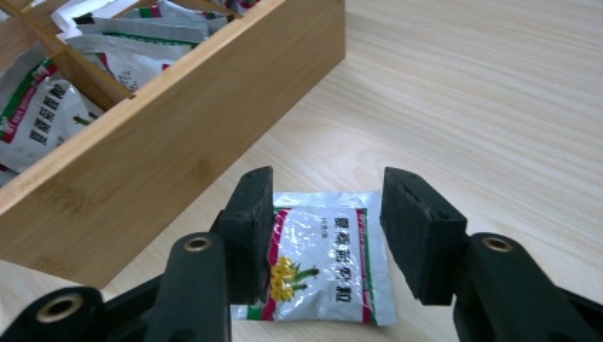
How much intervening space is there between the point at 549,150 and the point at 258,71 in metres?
0.178

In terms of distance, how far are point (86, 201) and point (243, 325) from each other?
0.304ft

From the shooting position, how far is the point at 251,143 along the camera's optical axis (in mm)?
206

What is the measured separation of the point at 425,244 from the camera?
73mm

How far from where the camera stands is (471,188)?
0.574 ft

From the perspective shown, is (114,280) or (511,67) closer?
(114,280)

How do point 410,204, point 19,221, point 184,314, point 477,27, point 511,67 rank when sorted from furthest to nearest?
point 477,27 > point 511,67 > point 19,221 > point 410,204 > point 184,314

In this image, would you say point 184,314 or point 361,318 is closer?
point 184,314

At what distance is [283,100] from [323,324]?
0.139 meters

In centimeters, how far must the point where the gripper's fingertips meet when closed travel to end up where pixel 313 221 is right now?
5.5

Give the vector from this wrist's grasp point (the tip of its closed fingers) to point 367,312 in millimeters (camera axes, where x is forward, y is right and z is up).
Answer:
(29, 22, -57)

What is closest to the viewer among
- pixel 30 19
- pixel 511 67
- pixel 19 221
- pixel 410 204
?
pixel 410 204

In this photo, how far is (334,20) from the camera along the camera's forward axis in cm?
21.3

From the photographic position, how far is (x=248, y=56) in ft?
0.546

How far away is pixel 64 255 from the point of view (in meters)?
0.140

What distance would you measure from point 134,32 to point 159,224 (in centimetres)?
10.7

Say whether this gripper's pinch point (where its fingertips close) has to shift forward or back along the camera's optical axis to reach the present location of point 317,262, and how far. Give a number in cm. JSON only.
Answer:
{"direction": "forward", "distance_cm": 3.9}

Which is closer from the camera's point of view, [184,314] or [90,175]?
[184,314]

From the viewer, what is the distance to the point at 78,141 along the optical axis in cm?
12.6

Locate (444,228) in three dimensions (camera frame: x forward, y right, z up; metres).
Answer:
(0.070, 0.033, -0.013)

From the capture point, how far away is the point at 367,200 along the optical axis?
17.5 centimetres

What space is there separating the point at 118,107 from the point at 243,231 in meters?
0.101

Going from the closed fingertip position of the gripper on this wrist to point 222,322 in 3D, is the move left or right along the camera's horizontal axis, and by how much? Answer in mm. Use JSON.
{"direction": "left", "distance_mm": 21}

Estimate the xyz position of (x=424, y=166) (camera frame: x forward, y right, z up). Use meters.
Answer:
(0.186, 0.075, 0.004)

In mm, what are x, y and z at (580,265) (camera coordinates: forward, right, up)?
(147, 135, -45)

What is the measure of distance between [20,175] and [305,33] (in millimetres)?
162

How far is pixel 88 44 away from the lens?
171 millimetres
